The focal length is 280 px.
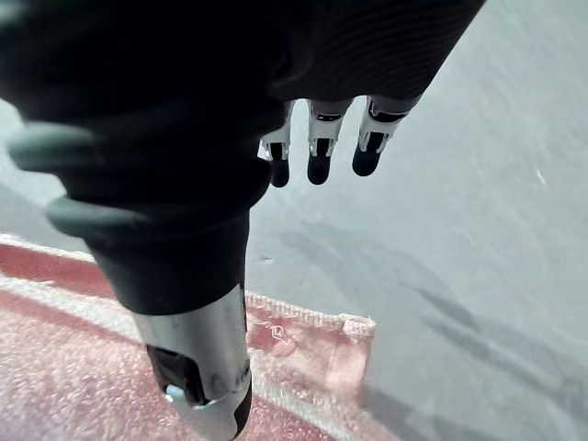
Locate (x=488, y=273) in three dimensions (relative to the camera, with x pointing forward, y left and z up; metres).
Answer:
(0.231, -0.169, -0.035)

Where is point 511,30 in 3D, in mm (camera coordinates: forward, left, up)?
(314, -260, 231)

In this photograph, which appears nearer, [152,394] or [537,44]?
[152,394]

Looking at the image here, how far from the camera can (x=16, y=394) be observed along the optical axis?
146mm

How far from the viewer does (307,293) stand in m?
0.193

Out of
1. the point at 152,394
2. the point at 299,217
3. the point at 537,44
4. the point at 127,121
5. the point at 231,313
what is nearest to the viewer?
the point at 127,121

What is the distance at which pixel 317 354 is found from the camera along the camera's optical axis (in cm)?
18.6

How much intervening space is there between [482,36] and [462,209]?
0.693ft

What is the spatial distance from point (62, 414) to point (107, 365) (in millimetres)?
31

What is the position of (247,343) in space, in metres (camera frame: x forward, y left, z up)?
(0.177, 0.024, -0.071)

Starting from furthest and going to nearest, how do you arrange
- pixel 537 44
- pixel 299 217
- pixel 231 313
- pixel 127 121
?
pixel 537 44
pixel 299 217
pixel 231 313
pixel 127 121

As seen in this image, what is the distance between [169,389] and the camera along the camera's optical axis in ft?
0.221

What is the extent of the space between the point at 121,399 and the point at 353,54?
0.640 feet

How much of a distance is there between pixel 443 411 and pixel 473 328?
0.066m

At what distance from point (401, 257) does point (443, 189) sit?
7.6 cm

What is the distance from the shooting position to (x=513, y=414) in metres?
0.211

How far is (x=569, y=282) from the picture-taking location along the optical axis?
24.9 centimetres

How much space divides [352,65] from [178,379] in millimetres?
82

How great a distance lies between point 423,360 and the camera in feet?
0.666

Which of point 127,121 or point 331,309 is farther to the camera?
point 331,309

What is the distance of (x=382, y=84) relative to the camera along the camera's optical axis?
7.2cm

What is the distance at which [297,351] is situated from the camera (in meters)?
0.183

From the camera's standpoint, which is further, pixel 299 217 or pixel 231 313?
pixel 299 217
